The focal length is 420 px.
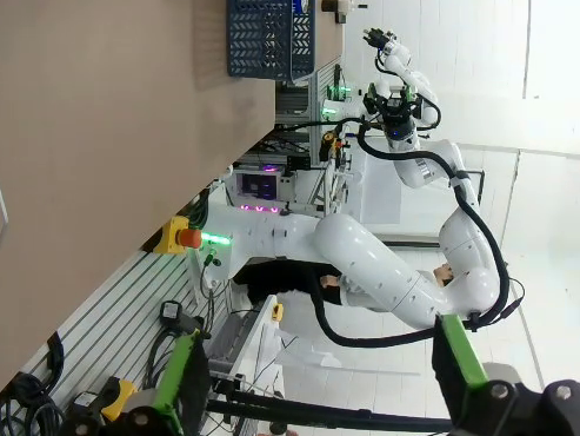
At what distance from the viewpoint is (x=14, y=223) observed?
331mm

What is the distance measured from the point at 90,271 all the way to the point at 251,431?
36.17 inches

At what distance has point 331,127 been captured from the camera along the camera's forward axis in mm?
3041

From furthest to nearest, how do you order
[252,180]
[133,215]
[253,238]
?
[252,180], [253,238], [133,215]

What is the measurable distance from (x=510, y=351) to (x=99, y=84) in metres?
4.13

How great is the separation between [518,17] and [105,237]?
4.74 meters

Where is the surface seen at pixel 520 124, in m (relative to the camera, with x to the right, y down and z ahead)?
(2.549, -1.042, 4.161)

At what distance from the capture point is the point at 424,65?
4.24 m

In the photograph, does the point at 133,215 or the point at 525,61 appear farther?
the point at 525,61

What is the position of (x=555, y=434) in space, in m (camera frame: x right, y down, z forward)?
(0.070, 0.058, 0.087)

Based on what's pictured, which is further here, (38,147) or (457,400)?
(38,147)

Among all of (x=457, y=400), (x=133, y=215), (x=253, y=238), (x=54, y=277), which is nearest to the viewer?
(x=457, y=400)

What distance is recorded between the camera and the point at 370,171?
10.348 feet

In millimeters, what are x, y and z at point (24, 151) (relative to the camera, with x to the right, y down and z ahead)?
(-244, -60, 334)

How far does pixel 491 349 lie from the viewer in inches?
143.10

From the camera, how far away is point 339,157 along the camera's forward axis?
3.15m

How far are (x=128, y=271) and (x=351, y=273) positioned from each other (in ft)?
1.52

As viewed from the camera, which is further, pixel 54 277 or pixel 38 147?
pixel 54 277

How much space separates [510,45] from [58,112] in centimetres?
470.3

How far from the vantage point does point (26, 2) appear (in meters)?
0.30

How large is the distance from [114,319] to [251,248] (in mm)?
378

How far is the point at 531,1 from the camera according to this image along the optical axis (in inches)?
143.20

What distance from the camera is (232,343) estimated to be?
4.206 feet
